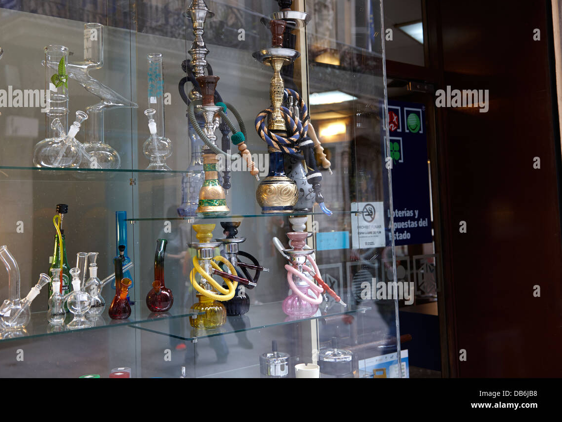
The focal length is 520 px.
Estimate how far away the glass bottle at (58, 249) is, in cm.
174.4
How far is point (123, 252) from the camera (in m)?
1.968
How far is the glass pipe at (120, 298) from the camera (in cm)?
171.2
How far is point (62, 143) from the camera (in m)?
1.656
